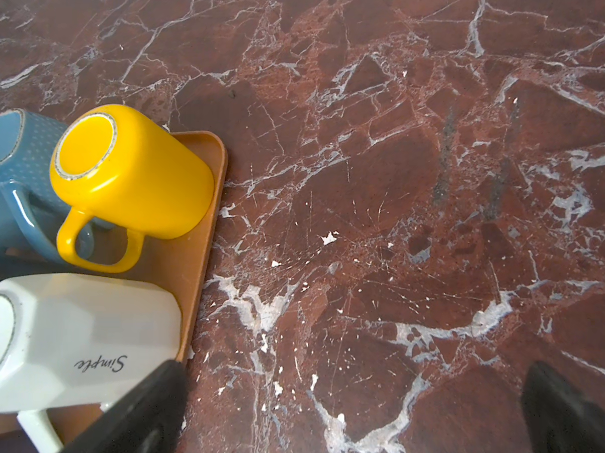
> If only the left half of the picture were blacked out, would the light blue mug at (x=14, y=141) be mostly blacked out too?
Yes.
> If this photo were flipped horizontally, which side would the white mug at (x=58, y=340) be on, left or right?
Right.
